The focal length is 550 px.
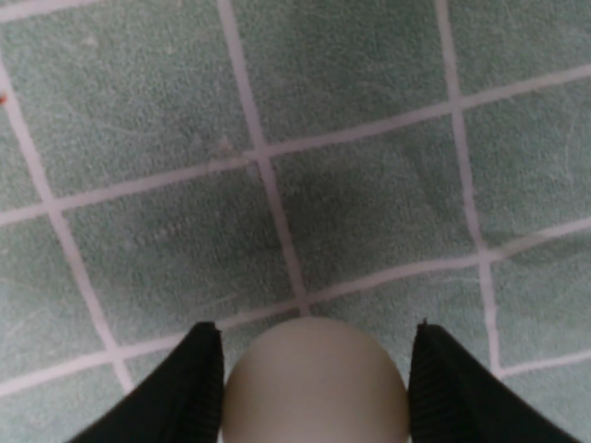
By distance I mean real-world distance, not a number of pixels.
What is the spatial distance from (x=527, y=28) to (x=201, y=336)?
0.335 ft

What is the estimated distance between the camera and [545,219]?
5.71 inches

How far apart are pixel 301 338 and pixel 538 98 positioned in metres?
0.08

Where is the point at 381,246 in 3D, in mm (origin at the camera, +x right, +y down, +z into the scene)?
(22, 6, 140)

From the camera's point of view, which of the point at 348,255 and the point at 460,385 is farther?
the point at 348,255

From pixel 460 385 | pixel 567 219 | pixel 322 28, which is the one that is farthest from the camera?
pixel 567 219

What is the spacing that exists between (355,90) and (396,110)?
0.01 meters

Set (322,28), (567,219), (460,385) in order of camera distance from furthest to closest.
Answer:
(567,219) > (322,28) > (460,385)

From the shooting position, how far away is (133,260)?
5.16 inches

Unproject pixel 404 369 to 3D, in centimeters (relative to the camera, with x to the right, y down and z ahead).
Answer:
(2.9, 4.0, 14.9)

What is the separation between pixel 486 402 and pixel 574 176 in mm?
84

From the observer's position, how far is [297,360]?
0.10 metres

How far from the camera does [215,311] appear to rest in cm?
13.7

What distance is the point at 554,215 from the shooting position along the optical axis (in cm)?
14.5

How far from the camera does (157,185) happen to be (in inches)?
5.00

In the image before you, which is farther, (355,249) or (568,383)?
(568,383)

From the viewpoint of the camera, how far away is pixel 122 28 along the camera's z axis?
4.63 inches

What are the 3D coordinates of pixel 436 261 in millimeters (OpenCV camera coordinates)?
(37, 10, 143)

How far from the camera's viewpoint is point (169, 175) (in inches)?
4.99

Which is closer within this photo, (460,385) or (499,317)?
(460,385)

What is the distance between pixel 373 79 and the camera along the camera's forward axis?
128 millimetres

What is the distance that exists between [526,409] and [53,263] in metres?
0.10

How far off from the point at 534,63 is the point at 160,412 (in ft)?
0.37
